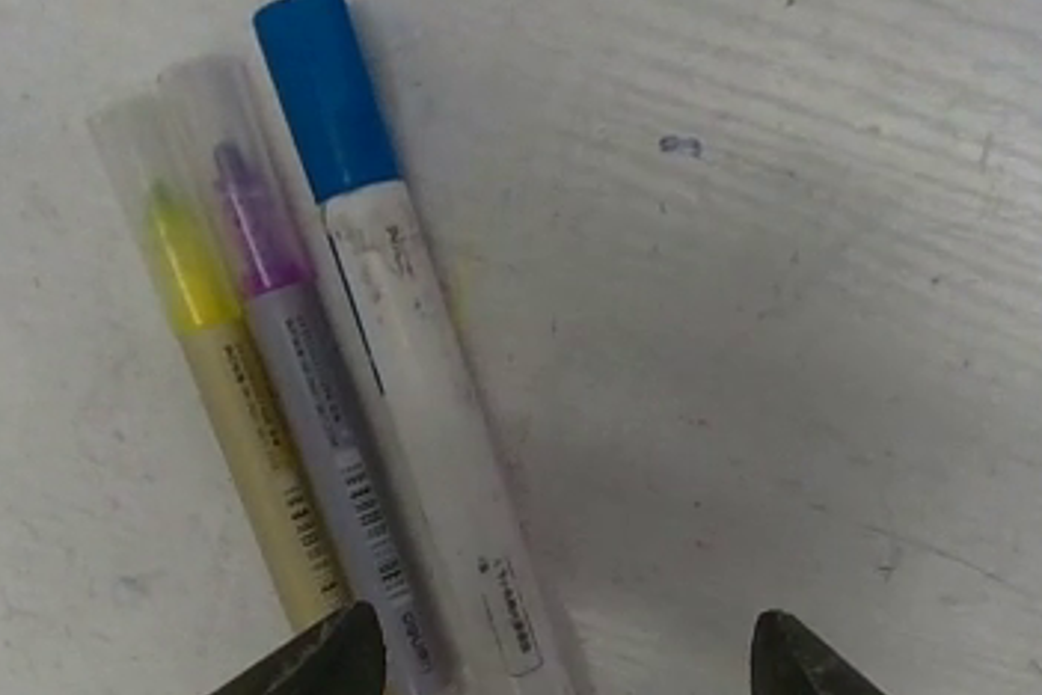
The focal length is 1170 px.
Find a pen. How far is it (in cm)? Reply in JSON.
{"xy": [443, 444], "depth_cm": 19.4}
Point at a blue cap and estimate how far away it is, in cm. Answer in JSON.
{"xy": [304, 31], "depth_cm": 17.9}
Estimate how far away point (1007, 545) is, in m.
0.195
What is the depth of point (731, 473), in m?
0.199
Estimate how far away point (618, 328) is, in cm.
19.6
